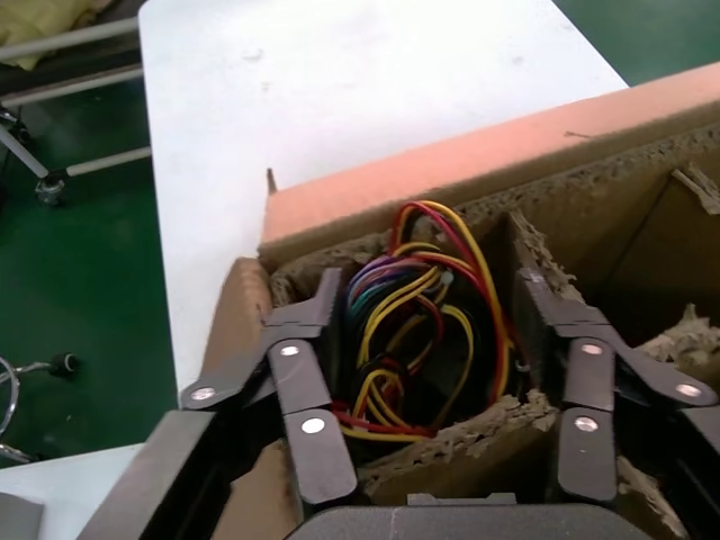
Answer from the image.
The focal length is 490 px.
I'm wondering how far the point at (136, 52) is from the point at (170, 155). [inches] 31.8
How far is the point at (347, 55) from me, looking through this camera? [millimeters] 681
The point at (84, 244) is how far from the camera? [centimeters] 151.8
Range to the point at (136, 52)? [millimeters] 1250
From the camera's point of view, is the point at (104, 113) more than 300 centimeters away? no
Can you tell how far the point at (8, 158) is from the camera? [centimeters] 175.5
